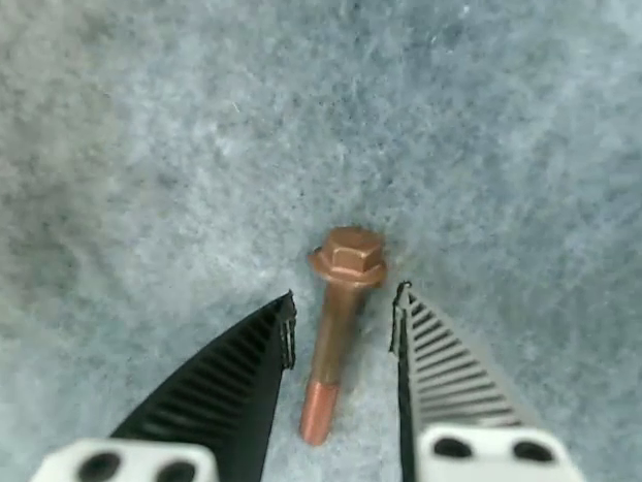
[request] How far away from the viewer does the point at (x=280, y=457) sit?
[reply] It's about 6.5 inches away.
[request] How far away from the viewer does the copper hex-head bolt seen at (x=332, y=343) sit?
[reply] It's about 5.4 inches away.
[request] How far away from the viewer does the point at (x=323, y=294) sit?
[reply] It's about 5.5 inches away.
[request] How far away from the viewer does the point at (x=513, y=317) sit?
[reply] It's about 5.5 inches away.
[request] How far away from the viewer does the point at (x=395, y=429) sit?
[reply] It's about 6.2 inches away.
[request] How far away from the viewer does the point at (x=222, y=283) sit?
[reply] It's about 5.6 inches away.
